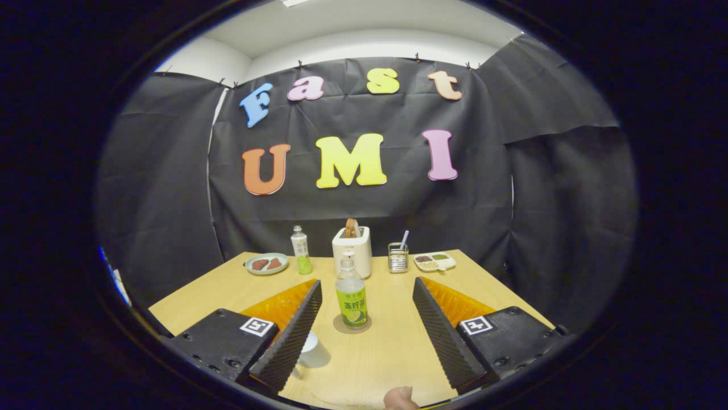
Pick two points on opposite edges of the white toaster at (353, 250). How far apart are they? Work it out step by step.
True size ≈ 12.4 cm
Endpoints: (333, 253), (371, 249)
Size in pixels = √((371 - 333)² + (253 - 249)²) = 38 px
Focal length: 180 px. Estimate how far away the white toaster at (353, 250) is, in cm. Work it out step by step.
Distance from the camera = focal length · true size / size in pixels = 180 · 12.4 / 38 = 58.7 cm
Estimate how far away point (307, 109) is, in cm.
78.2
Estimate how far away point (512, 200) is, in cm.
78.9
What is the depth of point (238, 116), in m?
0.772
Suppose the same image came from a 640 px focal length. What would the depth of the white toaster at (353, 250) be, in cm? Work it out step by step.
Distance from the camera = focal length · true size / size in pixels = 640 · 12.4 / 38 = 208.8 cm
